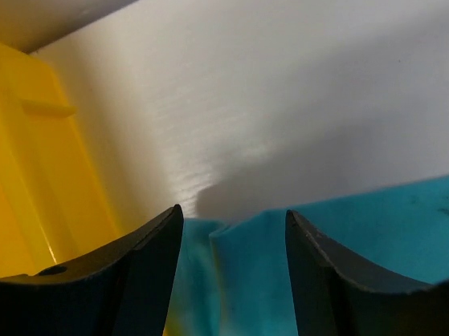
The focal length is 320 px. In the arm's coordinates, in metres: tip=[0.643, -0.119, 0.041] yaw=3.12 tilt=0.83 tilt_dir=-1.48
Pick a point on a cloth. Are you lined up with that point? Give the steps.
Cloth: pixel (434, 230)
Spot straight below the gripper: (238, 210)
Offset right in the image: about 0.097 m
Offset up in the image: about -0.007 m
Image right, in the arm's axes = (cos(yaw), sin(yaw)) = (cos(3.12), sin(3.12)) = (-1.000, 0.022)
Image up, in the arm's axes = (-sin(yaw), cos(yaw)) = (-0.022, -1.000)
Move = offset right * image right + offset up * image up = 0.097 * (-1.000, 0.022) + (-0.007) * (-0.022, -1.000) = (-0.097, 0.009) m
Goal = tip + move = (0.643, -0.119) + (-0.097, 0.009) = (0.546, -0.110) m
Distance to move = sqrt((-0.097)^2 + 0.009^2) = 0.097 m
Lined up (within 0.02 m)? 0.097 >= 0.02, so no
